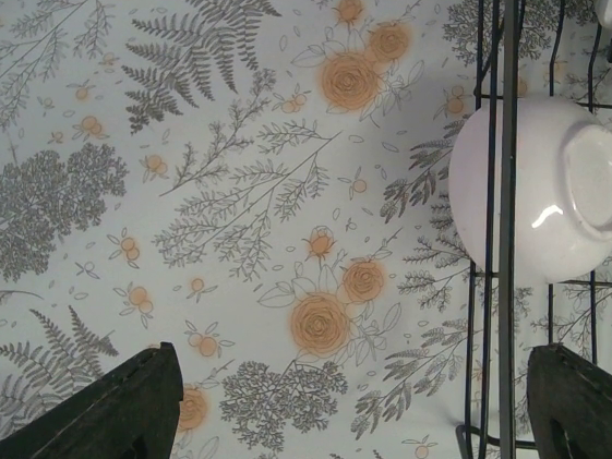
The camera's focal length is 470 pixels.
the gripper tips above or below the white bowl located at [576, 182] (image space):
below
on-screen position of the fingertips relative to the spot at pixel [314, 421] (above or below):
above
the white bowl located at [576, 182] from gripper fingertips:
7.1 inches
